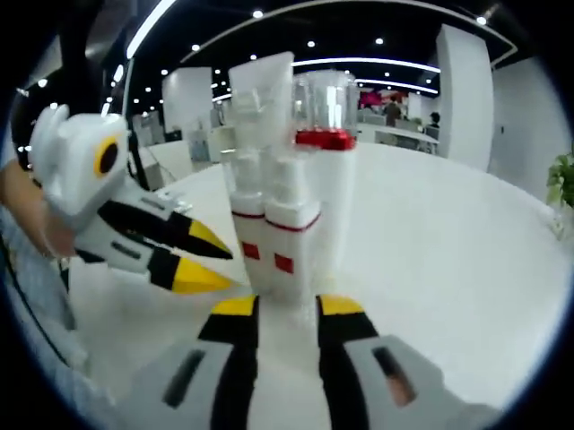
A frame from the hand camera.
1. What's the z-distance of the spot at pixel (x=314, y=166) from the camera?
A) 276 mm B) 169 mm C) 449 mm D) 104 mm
D
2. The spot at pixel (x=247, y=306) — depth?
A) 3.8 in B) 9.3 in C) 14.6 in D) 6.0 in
A
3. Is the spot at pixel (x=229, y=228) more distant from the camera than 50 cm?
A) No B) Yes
A
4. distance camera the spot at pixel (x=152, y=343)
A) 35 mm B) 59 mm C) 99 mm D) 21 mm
C
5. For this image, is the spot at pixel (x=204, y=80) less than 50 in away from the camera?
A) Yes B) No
B
